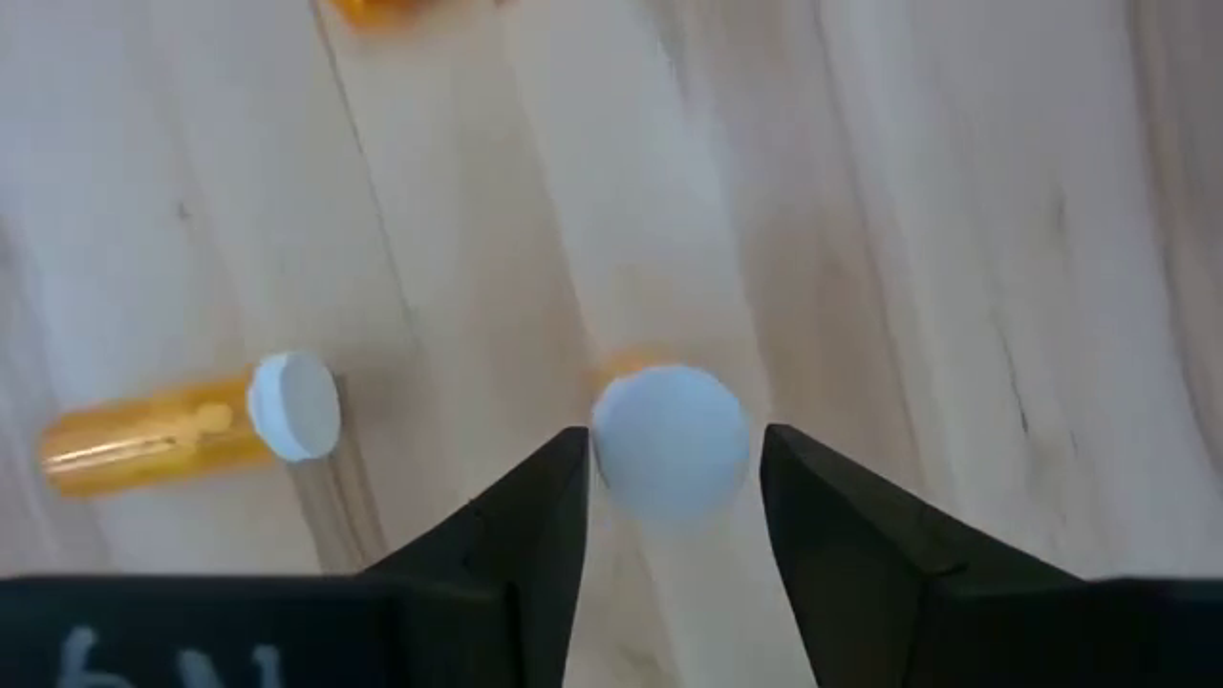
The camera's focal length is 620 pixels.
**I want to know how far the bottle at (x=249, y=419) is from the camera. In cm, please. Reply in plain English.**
The camera is separated from the bottle at (x=249, y=419) by 14.8 cm.

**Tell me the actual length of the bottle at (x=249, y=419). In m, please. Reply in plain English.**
Measured end to end, the bottle at (x=249, y=419) is approximately 0.070 m.

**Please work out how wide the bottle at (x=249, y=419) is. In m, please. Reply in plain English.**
The true width of the bottle at (x=249, y=419) is 0.023 m.

